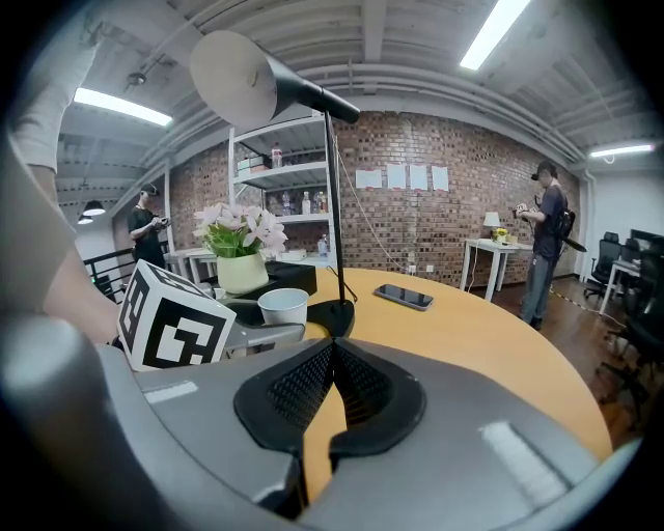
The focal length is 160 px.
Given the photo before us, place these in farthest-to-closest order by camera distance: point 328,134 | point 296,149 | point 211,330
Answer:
1. point 296,149
2. point 328,134
3. point 211,330

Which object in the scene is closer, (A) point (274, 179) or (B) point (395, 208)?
(A) point (274, 179)

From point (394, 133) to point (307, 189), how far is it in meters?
1.247

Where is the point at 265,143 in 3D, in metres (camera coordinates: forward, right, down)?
(1.313, -0.710, -1.229)

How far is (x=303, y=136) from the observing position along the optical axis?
4.183 feet

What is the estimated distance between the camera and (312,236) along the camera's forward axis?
190.1 centimetres

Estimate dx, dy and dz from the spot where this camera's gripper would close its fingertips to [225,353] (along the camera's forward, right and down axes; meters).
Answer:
(0.015, -0.097, 0.034)

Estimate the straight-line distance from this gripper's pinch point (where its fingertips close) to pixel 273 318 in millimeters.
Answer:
122

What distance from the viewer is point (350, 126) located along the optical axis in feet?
4.941

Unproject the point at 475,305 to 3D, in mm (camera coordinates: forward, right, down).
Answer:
(317, 366, 111)

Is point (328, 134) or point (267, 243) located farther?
point (267, 243)

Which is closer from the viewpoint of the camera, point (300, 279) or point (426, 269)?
point (300, 279)

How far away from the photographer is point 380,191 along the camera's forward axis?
65.51 inches

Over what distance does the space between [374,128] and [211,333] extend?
87.26 inches

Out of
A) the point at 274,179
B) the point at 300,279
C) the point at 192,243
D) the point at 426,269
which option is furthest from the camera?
the point at 192,243

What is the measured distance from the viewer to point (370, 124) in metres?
1.473

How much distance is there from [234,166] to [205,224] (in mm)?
2245

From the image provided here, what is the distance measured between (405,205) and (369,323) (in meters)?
1.740

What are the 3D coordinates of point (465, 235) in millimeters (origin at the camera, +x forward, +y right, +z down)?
(1653, 1681, -343)

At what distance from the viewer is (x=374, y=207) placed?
172.0 centimetres

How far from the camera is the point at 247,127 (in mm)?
1613

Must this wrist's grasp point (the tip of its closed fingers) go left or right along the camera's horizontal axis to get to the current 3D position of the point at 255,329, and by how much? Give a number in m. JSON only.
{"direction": "left", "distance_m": 0.079}

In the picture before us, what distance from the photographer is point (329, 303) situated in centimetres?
34.8

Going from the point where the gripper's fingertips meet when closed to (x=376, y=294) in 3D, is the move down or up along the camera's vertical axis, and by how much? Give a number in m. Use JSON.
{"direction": "down", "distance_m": 0.035}

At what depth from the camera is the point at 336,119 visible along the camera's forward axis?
4.924ft

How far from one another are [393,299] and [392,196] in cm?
162.1

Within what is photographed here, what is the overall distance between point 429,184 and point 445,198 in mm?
274
